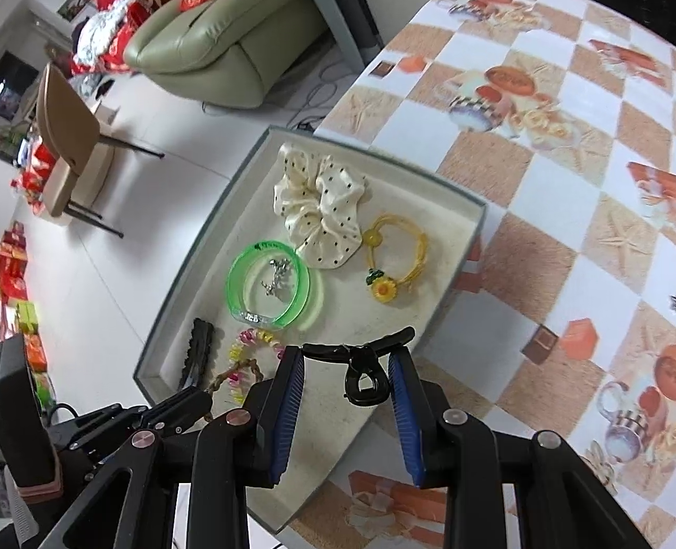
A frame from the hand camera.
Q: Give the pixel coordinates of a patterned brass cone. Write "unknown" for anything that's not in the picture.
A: unknown
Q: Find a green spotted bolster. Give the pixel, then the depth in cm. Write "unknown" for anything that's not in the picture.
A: unknown
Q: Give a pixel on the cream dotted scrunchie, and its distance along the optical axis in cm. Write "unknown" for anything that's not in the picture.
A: (x=322, y=212), 23.0 cm
